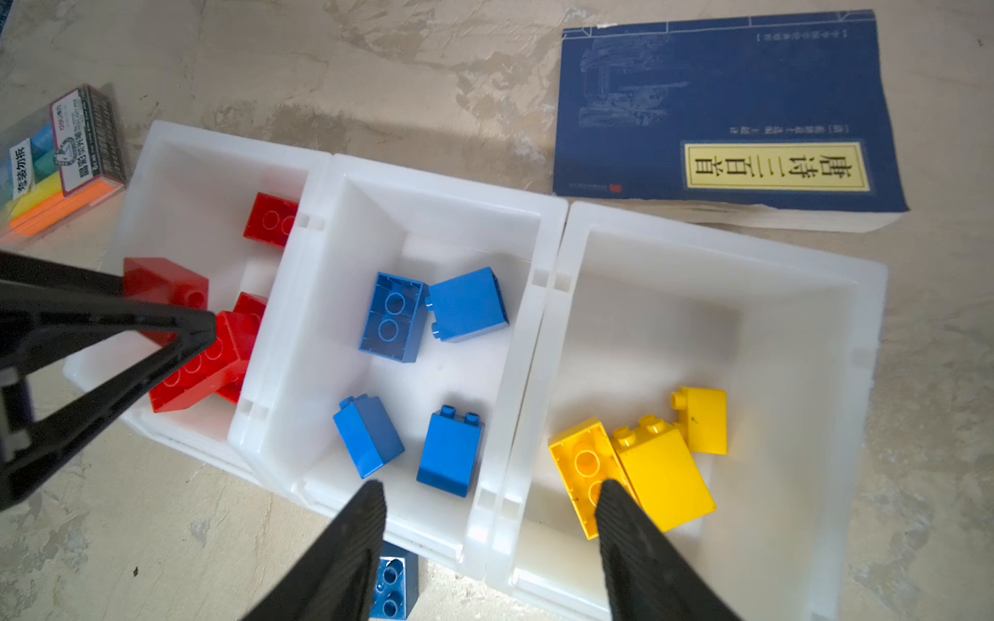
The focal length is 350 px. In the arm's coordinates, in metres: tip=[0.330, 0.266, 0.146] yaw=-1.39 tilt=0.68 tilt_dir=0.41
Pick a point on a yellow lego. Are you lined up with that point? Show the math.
Yellow lego: pixel (585, 458)
Spot straight below the gripper: (510, 461)
Error right in the picture ≈ 0.034 m
Error up in the picture ≈ -0.008 m
Picture right, in the arm's axes = (cos(yaw), sin(yaw)) = (cos(-1.39), sin(-1.39)) = (0.180, -0.984)
Picture up, in the arm's axes = (-sin(yaw), cos(yaw)) = (0.984, 0.180)
Move = error right × picture right + error up × picture up = 0.034 × (0.180, -0.984) + (-0.008) × (0.984, 0.180) = (-0.002, -0.035) m
Goal = tip + move = (0.330, 0.266) + (-0.002, -0.035) = (0.328, 0.231) m
Length of the move = √((-0.002)² + (-0.035)²) = 0.035 m
Lined up (within 0.02 m)? 0.035 ≥ 0.02, so no
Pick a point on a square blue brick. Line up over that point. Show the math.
Square blue brick: pixel (464, 300)
Spot straight below the gripper: (510, 461)
Error right in the picture ≈ -0.031 m
Error up in the picture ≈ 0.073 m
Picture right, in the arm's axes = (cos(yaw), sin(yaw)) = (cos(-1.39), sin(-1.39)) = (0.180, -0.984)
Picture up, in the arm's axes = (-sin(yaw), cos(yaw)) = (0.984, 0.180)
Move = error right × picture right + error up × picture up = -0.031 × (0.180, -0.984) + 0.073 × (0.984, 0.180) = (0.066, 0.044) m
Goal = tip + move = (0.330, 0.266) + (0.066, 0.044) = (0.396, 0.310) m
Length of the move = √(0.066² + 0.044²) = 0.079 m
Lined up to begin with (within 0.02 m)? 0.079 ≥ 0.02, so no
